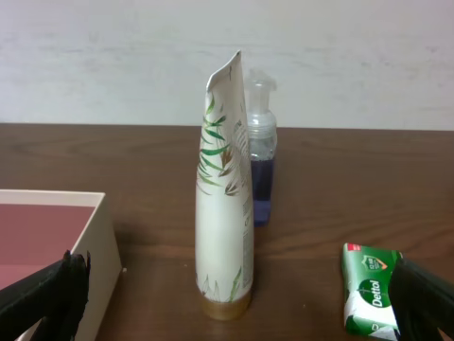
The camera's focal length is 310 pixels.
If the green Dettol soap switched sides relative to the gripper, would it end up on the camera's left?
Yes
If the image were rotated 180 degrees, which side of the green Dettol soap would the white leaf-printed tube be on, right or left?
Right
